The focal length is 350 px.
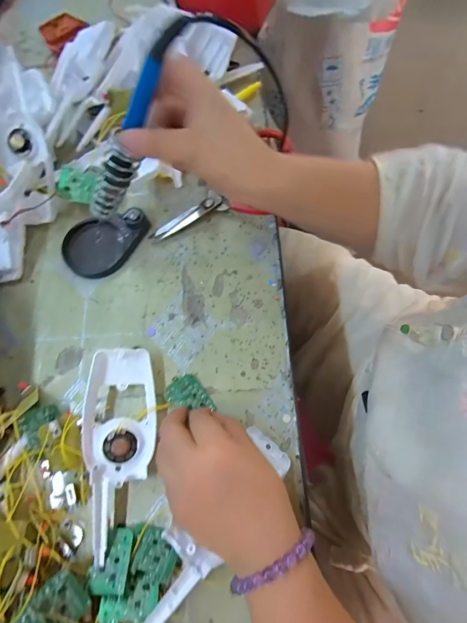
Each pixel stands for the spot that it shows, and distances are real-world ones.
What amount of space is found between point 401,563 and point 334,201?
0.982 ft

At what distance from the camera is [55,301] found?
37.2 cm

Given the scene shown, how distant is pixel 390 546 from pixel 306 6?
0.825 meters

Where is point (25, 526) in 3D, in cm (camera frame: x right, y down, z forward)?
(-16.4, 17.0, 28.1)

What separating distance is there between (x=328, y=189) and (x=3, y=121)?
34.3 centimetres

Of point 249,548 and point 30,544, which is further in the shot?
point 30,544

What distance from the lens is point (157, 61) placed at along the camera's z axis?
23.5 centimetres

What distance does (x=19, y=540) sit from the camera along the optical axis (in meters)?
0.274

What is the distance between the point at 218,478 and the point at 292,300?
32.3 cm

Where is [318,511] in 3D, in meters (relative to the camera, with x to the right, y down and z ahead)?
(0.107, 0.251, 0.434)

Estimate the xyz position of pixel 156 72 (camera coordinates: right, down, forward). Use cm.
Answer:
(-5.0, -15.6, 24.0)

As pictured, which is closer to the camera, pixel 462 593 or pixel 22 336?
pixel 462 593

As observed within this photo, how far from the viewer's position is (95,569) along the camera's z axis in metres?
0.271

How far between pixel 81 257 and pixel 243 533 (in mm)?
306

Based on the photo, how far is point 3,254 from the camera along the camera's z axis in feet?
1.193

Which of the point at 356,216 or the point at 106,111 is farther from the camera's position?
the point at 106,111

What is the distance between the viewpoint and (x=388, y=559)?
0.908 ft

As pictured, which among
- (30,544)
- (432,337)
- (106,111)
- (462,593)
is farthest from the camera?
(106,111)

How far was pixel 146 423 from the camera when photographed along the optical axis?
1.052 ft

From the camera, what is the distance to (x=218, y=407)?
32.4cm

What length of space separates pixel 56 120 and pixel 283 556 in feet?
1.527

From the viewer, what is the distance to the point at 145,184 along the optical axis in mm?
411

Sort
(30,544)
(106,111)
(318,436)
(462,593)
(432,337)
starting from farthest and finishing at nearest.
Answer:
(318,436) → (106,111) → (432,337) → (30,544) → (462,593)
